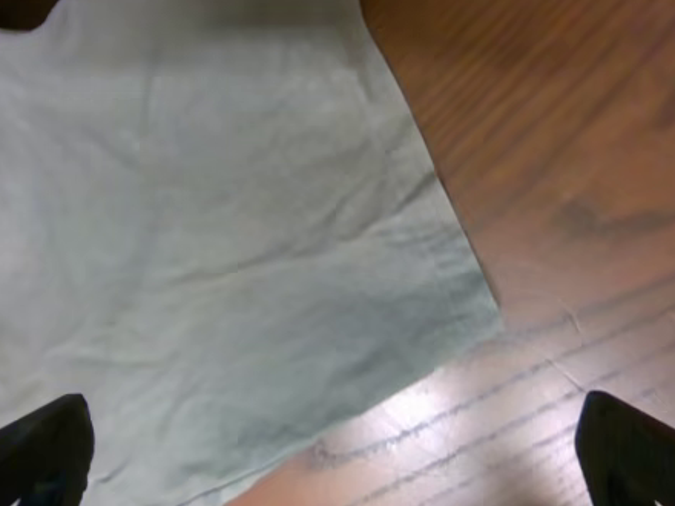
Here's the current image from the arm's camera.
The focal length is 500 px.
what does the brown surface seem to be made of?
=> wood
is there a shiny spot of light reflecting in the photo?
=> yes, toward the bottom right
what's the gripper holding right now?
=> nothing, it looks empty
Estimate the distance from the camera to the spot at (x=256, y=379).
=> Approximately 25.2 cm
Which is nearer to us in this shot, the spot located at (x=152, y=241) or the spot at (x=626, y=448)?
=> The spot at (x=626, y=448)
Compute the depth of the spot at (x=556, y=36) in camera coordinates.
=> Approximately 20.1 cm
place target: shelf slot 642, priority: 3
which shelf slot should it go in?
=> slot 642
